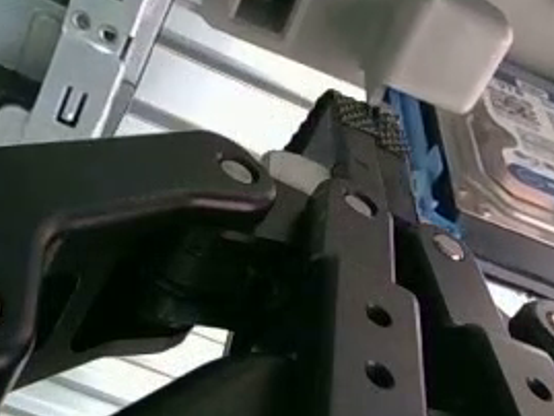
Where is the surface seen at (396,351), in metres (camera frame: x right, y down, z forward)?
(0.013, 0.015, 0.089)

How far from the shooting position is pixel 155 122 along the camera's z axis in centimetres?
40.3

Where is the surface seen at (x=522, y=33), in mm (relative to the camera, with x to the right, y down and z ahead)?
(108, -77, 356)

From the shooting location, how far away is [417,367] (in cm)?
8.8

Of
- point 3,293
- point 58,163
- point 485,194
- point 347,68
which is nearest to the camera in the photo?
point 3,293

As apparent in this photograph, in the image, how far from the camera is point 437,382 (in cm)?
10.5

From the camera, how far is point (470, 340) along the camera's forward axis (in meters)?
0.10

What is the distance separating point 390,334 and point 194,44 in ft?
1.00

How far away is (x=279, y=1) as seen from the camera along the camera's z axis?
1.092 feet

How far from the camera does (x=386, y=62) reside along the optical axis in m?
0.22

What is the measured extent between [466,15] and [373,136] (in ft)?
0.26

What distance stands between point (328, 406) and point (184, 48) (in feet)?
1.05

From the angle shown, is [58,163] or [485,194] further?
[485,194]

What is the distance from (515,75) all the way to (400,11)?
141 millimetres

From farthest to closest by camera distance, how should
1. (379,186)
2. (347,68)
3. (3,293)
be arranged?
(347,68) → (379,186) → (3,293)

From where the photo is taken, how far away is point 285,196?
12.4 cm

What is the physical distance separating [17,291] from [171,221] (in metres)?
0.03

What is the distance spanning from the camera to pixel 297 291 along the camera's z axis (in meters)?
0.10

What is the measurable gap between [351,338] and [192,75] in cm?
31.4

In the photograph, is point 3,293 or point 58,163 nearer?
point 3,293

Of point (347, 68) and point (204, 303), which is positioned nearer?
point (204, 303)

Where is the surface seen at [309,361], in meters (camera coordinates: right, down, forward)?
(0.003, 0.016, 0.086)

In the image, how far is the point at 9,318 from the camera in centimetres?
7.3
